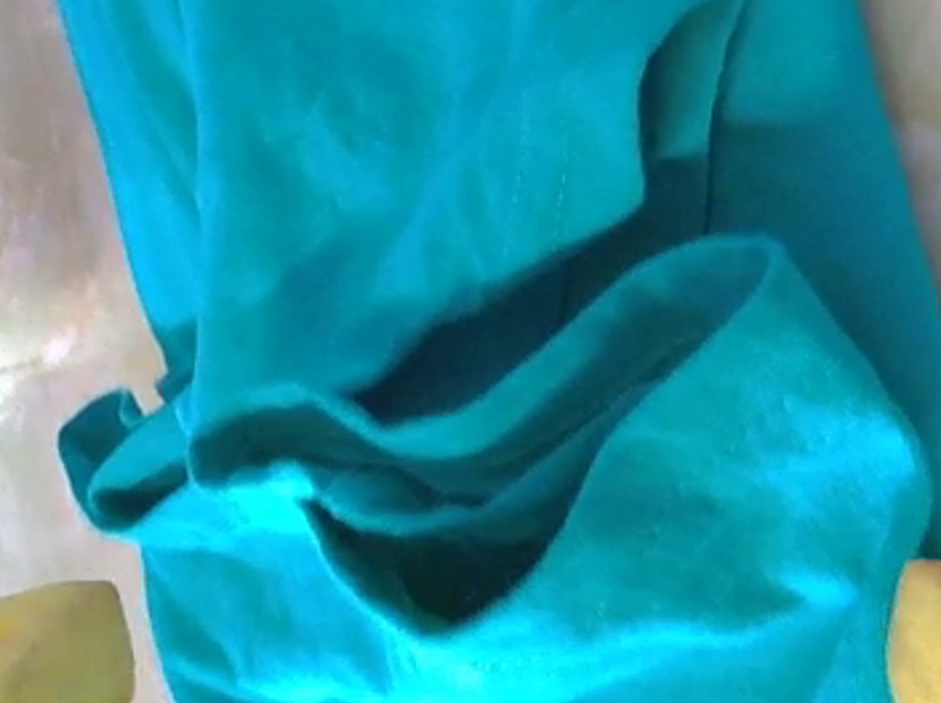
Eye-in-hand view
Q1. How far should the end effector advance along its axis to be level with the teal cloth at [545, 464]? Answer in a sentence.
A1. Along the gripper's pointing direction, the teal cloth at [545, 464] lies ahead of the fingertips by 0.049 m.

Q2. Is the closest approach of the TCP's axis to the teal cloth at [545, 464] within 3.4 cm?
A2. Yes.

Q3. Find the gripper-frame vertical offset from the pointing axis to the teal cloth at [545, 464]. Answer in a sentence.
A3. The up/down offset of the teal cloth at [545, 464] from the tool axis, in the gripper frame, is 0.021 m down.

